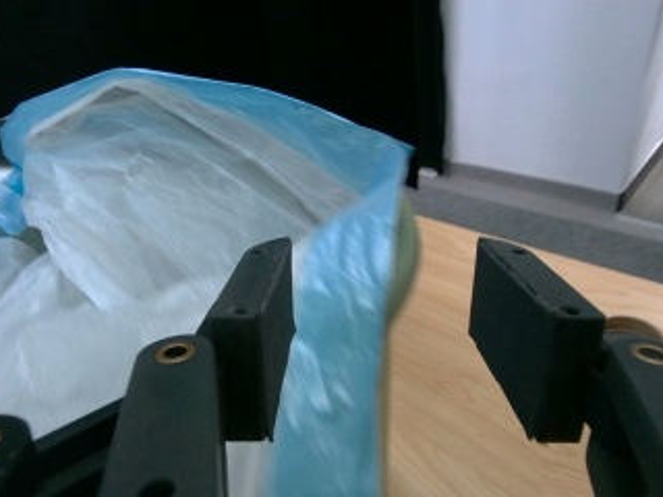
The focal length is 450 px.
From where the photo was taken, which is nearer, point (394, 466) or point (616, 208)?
point (394, 466)

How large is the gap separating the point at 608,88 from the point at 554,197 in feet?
1.458

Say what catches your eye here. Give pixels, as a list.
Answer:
- bag [146, 208]

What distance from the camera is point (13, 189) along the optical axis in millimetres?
219

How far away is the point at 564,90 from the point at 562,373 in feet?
5.852

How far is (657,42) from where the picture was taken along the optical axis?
1.371m

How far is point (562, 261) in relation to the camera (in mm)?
453

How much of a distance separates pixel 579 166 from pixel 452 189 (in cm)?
50.6

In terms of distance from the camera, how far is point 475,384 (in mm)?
346

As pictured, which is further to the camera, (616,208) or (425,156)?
(425,156)

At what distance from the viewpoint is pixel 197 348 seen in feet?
0.223

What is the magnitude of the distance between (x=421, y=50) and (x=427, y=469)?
55.35 inches

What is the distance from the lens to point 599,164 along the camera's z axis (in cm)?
160.8

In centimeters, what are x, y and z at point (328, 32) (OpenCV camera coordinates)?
(-0.9, -69.6, 144.4)

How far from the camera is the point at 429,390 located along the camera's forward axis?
34.7cm

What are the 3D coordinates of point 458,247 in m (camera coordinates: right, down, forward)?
(0.144, -0.001, 0.504)

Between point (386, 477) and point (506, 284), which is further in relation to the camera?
point (386, 477)

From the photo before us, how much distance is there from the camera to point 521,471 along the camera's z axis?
28.4 centimetres
